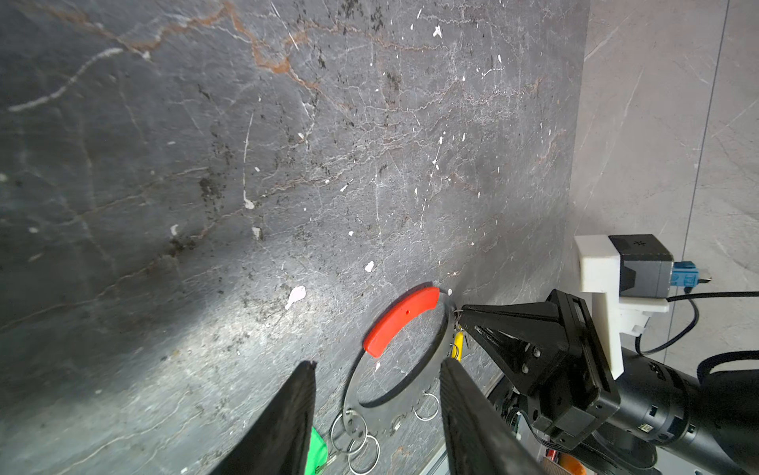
1. The yellow tag located at (x=459, y=341), left of the hand or right of it?
right
2. In gripper-forward terms, how far away is the yellow tag located at (x=459, y=341) from the tips? Give it in cm.
about 13.1cm
